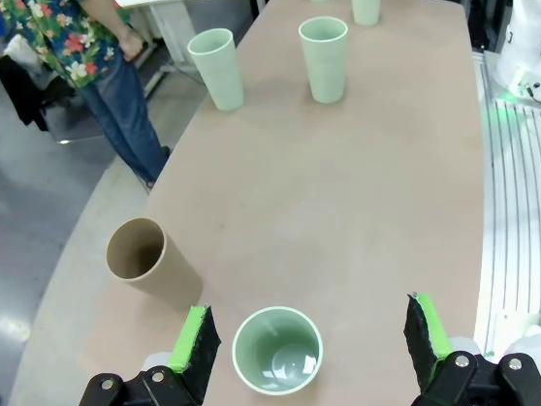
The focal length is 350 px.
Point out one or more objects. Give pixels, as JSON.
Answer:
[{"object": "tan cup", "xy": [148, 262]}]

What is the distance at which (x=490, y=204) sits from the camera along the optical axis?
66.6 centimetres

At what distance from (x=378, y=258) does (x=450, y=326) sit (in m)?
0.152

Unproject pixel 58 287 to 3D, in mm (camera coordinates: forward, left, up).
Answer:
(1624, 1145, -452)

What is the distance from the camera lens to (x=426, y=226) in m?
0.525

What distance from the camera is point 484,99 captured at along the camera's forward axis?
0.824 meters

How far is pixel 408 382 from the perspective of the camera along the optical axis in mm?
410

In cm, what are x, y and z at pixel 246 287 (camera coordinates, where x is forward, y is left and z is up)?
(52.5, 3.6, -12.8)

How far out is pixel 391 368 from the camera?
42.6cm

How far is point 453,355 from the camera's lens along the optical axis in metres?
0.087

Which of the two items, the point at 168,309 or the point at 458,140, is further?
the point at 458,140

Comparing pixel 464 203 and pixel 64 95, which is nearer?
pixel 464 203

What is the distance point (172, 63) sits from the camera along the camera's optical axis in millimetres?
2410

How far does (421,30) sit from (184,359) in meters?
0.961

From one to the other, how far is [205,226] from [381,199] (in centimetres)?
30.1

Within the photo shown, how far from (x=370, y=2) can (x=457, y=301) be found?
72.1 centimetres

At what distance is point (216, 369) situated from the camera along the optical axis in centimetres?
46.5

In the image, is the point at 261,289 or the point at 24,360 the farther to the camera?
the point at 24,360
